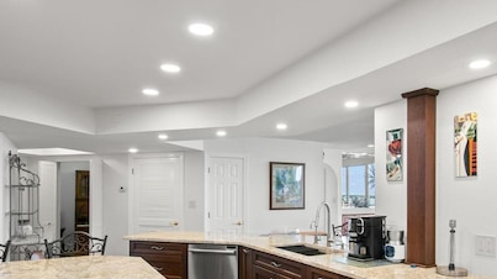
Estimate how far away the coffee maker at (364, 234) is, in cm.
281.1
